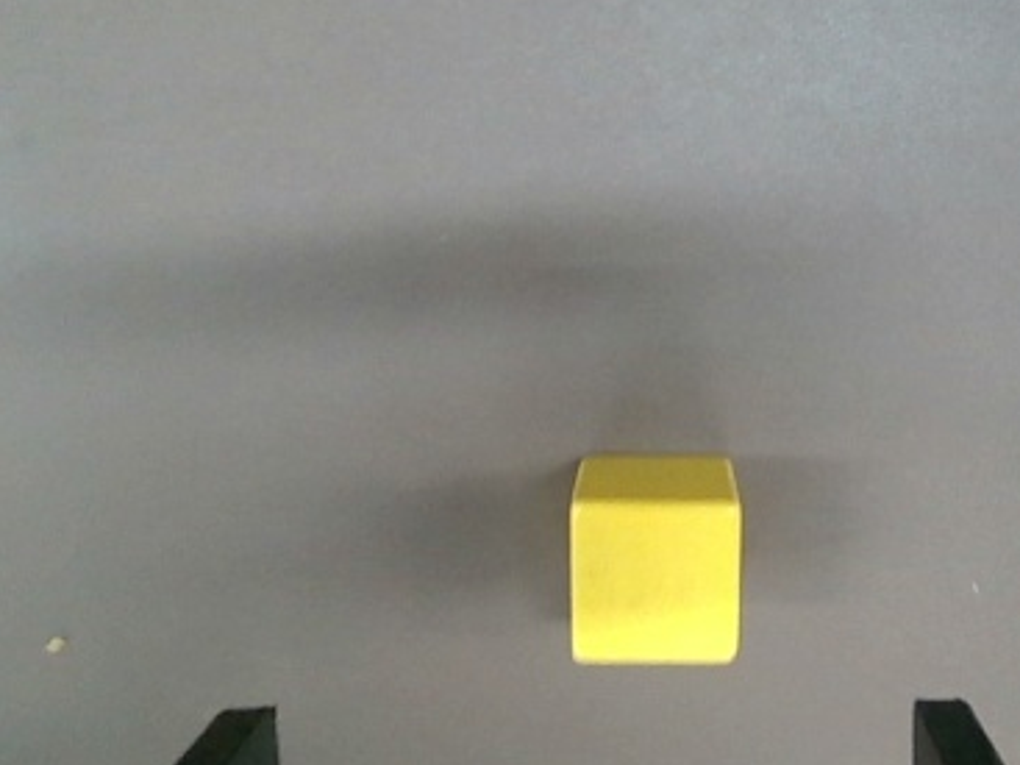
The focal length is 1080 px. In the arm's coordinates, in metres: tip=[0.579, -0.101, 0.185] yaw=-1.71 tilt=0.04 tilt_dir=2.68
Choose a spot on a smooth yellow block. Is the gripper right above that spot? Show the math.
Smooth yellow block: at (651, 518)
Where the gripper would land: (637, 418)
Error right in the image ≈ 0.005 m
Error up in the image ≈ -0.017 m
Image right, in the arm's axes = (cos(yaw), sin(yaw)) = (cos(-1.71), sin(-1.71)) = (-0.139, -0.990)
Image up, in the arm's axes = (-sin(yaw), cos(yaw)) = (0.990, -0.139)
Move = error right * image right + error up * image up = 0.005 * (-0.139, -0.990) + (-0.017) * (0.990, -0.139) = (-0.018, -0.003) m
Target = tip + move = (0.579, -0.101) + (-0.018, -0.003) = (0.561, -0.104) m
Distance to move = sqrt((-0.018)^2 + (-0.003)^2) = 0.018 m
Lined up (within 0.02 m)? 0.018 < 0.02, so yes
